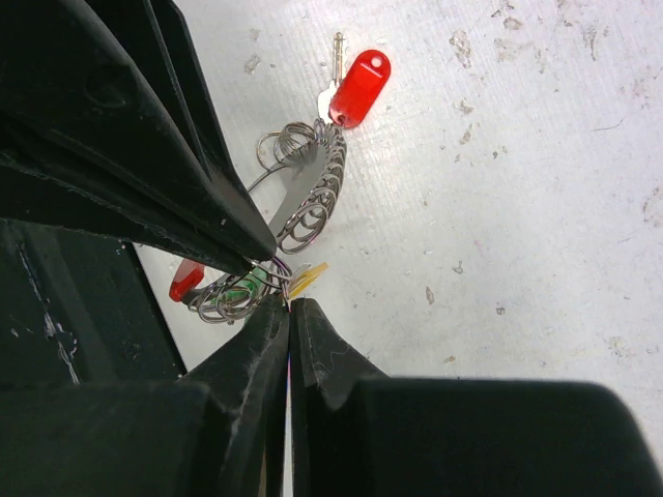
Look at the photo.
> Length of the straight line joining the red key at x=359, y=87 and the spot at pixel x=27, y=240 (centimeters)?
Roughly 22.1cm in a straight line.
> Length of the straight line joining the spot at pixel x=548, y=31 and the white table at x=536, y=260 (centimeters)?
Roughly 13.5cm in a straight line.
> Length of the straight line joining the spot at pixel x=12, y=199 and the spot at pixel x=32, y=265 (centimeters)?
Roughly 22.2cm in a straight line.
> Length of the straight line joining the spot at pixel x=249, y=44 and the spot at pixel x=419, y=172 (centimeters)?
Roughly 12.6cm in a straight line.
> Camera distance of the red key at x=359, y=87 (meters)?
It's about 0.264m away.
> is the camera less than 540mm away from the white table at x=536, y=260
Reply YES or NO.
YES
